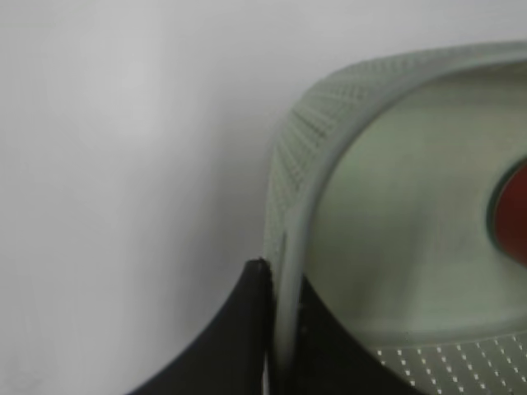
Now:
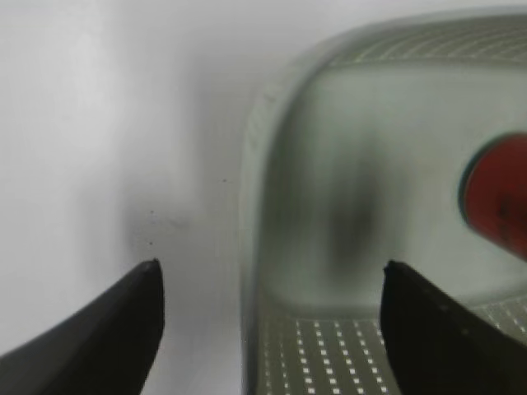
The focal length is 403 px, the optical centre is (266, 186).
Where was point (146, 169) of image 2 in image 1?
out of view
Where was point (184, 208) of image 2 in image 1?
out of view
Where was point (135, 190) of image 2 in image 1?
out of view
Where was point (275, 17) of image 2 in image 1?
out of view
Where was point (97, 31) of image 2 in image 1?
out of view
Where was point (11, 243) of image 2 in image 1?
out of view
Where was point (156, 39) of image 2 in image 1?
out of view
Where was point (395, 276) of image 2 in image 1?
on the gripper
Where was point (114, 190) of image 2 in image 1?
out of view
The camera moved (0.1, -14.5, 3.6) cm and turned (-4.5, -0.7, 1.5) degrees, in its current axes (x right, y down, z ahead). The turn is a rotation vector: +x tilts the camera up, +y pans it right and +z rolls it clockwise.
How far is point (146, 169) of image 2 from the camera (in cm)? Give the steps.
Same point in image 1: out of view, so can't triangulate
Estimated depth ≈ 17.2 cm
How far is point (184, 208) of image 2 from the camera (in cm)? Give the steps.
Same point in image 1: out of view, so can't triangulate
Estimated depth ≈ 18.0 cm
